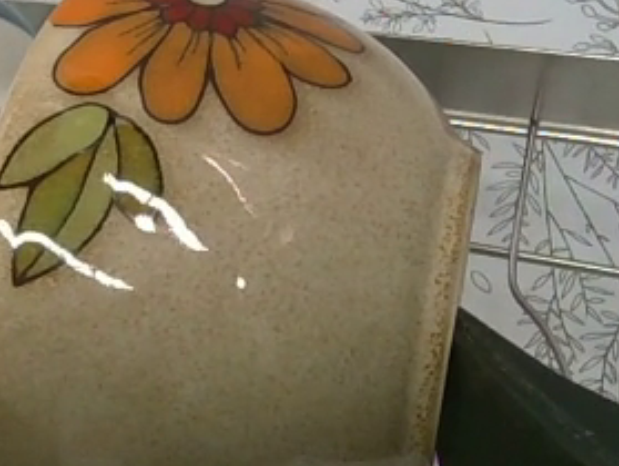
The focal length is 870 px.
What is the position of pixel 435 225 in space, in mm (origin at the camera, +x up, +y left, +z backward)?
(1, -16, -117)

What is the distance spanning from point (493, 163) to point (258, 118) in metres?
0.18

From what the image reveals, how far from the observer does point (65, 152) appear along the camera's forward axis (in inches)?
4.30

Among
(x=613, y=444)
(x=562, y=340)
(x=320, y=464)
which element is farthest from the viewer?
(x=562, y=340)

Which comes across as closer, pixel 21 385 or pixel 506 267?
pixel 21 385

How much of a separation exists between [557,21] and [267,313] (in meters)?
0.23

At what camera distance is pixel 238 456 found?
10.9 centimetres

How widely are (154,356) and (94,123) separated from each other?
0.03 metres

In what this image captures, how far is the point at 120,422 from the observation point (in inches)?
4.19

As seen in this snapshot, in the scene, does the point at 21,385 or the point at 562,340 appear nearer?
the point at 21,385

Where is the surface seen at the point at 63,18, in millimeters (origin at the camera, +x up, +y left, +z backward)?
(30, 35, -120)

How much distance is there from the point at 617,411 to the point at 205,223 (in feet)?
0.17

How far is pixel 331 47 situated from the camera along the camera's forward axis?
12.5 centimetres

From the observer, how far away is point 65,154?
0.11m

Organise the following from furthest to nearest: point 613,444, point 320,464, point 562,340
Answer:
point 562,340
point 320,464
point 613,444

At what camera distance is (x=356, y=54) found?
0.13 metres

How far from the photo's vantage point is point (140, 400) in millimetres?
106

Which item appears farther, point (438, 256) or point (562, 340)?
point (562, 340)

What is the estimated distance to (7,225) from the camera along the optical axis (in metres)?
0.11

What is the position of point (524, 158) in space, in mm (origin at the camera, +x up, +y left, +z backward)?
(23, -66, -276)

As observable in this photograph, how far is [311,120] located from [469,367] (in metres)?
0.04

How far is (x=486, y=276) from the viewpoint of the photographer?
0.26 m
